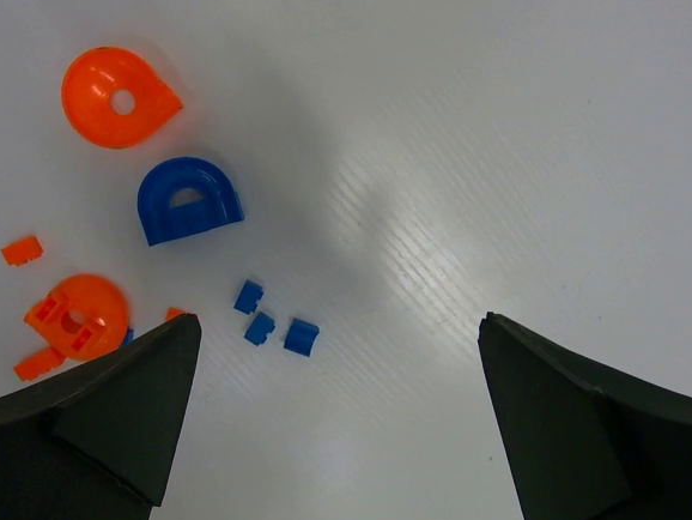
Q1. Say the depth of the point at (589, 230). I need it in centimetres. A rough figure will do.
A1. roughly 27 centimetres

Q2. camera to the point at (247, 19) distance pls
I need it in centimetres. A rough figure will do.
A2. roughly 24 centimetres

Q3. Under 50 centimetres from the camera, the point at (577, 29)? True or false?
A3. true

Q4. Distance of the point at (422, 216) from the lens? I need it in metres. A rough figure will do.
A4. roughly 0.26 metres

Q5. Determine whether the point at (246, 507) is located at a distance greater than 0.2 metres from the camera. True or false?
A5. true

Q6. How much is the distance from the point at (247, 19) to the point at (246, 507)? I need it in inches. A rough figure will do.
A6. roughly 11 inches

